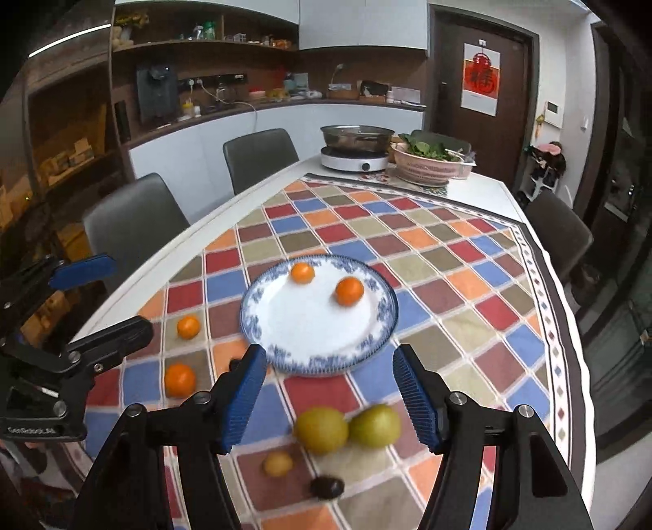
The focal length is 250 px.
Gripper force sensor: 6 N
How long would a straight line from the blue-rimmed plate seen at (285, 359) to the checked tablecloth seen at (448, 261) be? Use cm. Just the number.
Answer: 34.4
Work out how far the blue-rimmed plate seen at (285, 359) is from the camera's viewpoint. Use cm. Just the number.
Answer: 28.0
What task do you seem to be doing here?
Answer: Sorting fruit onto a plate
Hey, which is nearer the camera, the dark fruit seen at (327, 487) or the checked tablecloth seen at (448, 261)?
Answer: dark fruit
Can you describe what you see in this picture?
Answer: I see robot grippers over a table with a colourful checked pattern, with a plate and various fruits on it, in a room with chairs, shelves and white cabinets.
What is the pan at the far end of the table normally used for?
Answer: It is normally used for cooking food.
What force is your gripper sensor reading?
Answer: 6 N
